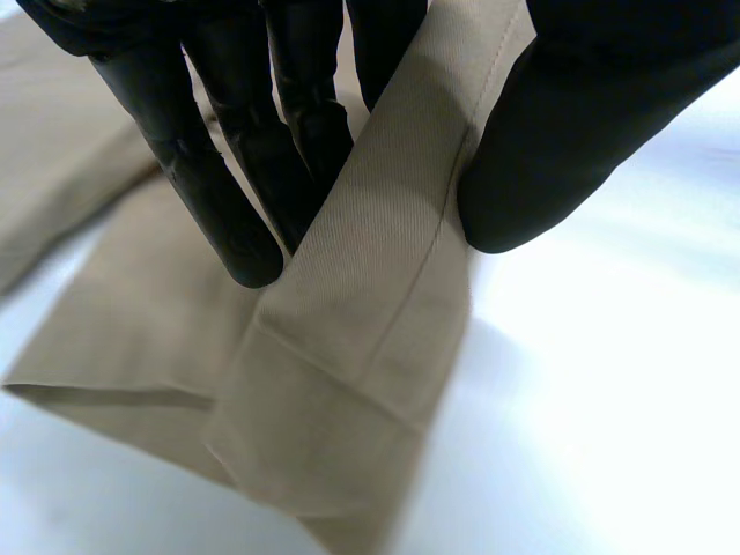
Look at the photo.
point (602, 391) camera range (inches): 6.5
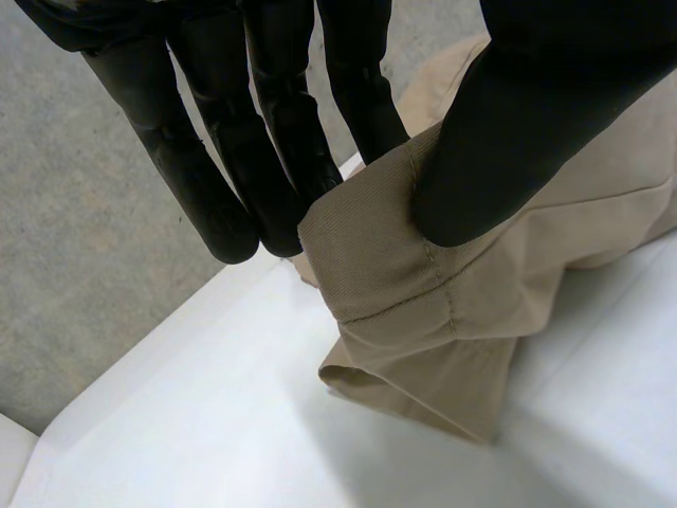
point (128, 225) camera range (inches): 23.6
